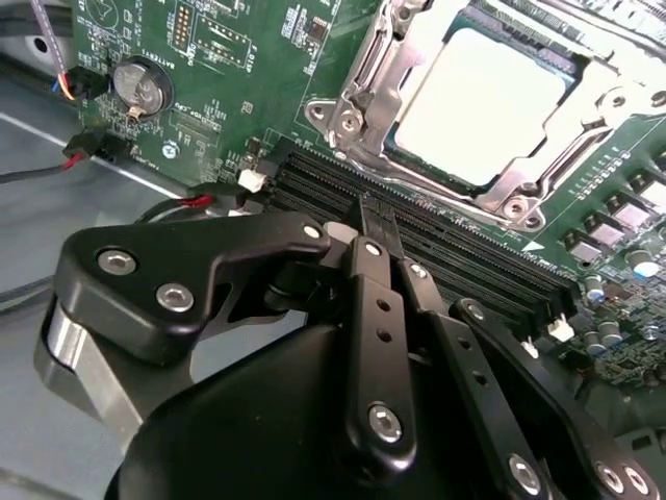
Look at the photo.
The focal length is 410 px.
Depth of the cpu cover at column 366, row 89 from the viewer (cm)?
13.7
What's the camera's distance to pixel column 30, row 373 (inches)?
4.7
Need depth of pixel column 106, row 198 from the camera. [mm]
173
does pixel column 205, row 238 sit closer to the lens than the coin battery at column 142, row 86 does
yes
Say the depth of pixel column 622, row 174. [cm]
14.2
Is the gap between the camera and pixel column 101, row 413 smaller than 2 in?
no
